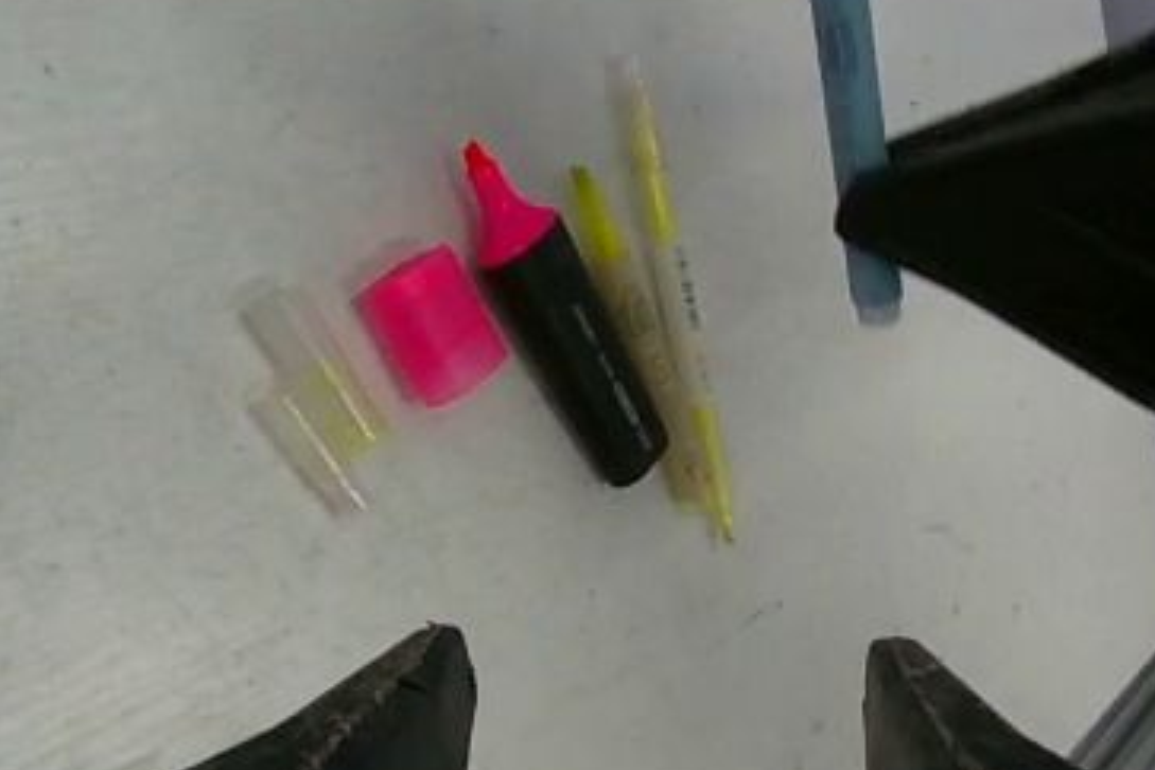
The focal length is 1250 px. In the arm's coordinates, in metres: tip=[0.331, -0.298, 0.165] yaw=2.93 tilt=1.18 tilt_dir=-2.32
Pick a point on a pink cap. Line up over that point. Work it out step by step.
Pink cap: pixel (424, 313)
Where the gripper would land: (94, 626)
Error right in the image ≈ 0.067 m
Error up in the image ≈ 0.071 m
Image right, in the arm's axes = (cos(yaw), sin(yaw)) = (cos(2.93), sin(2.93)) = (-0.978, 0.210)
Image up, in the arm's axes = (-sin(yaw), cos(yaw)) = (-0.210, -0.978)
Move = error right × image right + error up × image up = 0.067 × (-0.978, 0.210) + 0.071 × (-0.210, -0.978) = (-0.080, -0.055) m
Target = tip + move = (0.331, -0.298) + (-0.080, -0.055) = (0.251, -0.353) m
Length of the move = √((-0.080)² + (-0.055)²) = 0.097 m
Already lined up (within 0.02 m)? 0.097 ≥ 0.02, so no
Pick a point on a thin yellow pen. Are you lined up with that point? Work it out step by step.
Thin yellow pen: pixel (615, 275)
Where the gripper would land: (94, 626)
Error right in the image ≈ 0.134 m
Error up in the image ≈ 0.092 m
Image right, in the arm's axes = (cos(yaw), sin(yaw)) = (cos(2.93), sin(2.93)) = (-0.978, 0.210)
Image up, in the arm's axes = (-sin(yaw), cos(yaw)) = (-0.210, -0.978)
Move = error right × image right + error up × image up = 0.134 × (-0.978, 0.210) + 0.092 × (-0.210, -0.978) = (-0.150, -0.062) m
Target = tip + move = (0.331, -0.298) + (-0.150, -0.062) = (0.181, -0.360) m
Length of the move = √((-0.150)² + (-0.062)²) = 0.162 m
Lined up (within 0.02 m)? 0.162 ≥ 0.02, so no
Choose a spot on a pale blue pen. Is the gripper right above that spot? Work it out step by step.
Pale blue pen: pixel (863, 144)
Where the gripper would land: (94, 626)
Error right in the image ≈ 0.095 m
Error up in the image ≈ 0.095 m
Image right, in the arm's axes = (cos(yaw), sin(yaw)) = (cos(2.93), sin(2.93)) = (-0.978, 0.210)
Image up, in the arm's axes = (-sin(yaw), cos(yaw)) = (-0.210, -0.978)
Move = error right × image right + error up × image up = 0.095 × (-0.978, 0.210) + 0.095 × (-0.210, -0.978) = (-0.113, -0.073) m
Target = tip + move = (0.331, -0.298) + (-0.113, -0.073) = (0.218, -0.371) m
Length of the move = √((-0.113)² + (-0.073)²) = 0.135 m
Lined up (within 0.02 m)? 0.135 ≥ 0.02, so no
